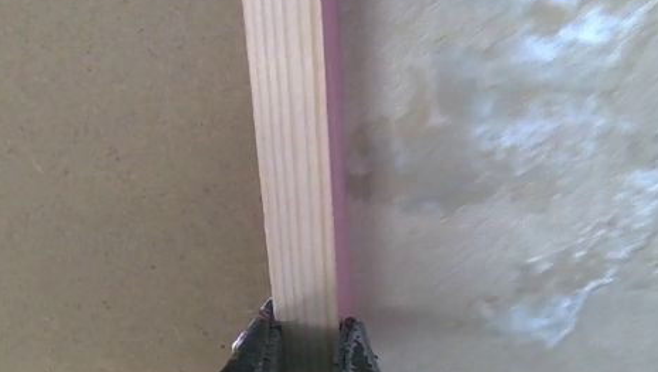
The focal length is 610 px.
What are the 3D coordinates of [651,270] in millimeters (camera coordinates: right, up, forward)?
(77, -20, 141)

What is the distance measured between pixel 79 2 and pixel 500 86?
0.322 ft

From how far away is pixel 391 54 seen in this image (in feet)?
0.445

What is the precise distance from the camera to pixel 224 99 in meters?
0.148

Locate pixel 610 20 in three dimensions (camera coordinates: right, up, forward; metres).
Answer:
(0.058, 0.034, 0.127)

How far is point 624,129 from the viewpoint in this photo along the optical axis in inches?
5.22

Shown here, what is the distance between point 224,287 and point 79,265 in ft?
0.131

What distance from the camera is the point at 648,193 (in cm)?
13.6

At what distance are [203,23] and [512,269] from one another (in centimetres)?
9.4

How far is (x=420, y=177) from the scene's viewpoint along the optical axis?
0.143m

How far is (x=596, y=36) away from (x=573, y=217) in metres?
0.041

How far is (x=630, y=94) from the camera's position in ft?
0.427

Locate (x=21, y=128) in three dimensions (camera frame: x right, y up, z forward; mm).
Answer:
(-76, 14, 154)

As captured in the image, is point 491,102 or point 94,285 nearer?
point 491,102

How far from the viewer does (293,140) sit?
12.8 centimetres

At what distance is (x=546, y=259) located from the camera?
0.475 ft

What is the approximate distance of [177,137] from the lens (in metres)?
0.153

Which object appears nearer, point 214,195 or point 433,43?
point 433,43

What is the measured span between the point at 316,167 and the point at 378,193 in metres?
0.023

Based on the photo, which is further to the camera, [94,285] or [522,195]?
[94,285]
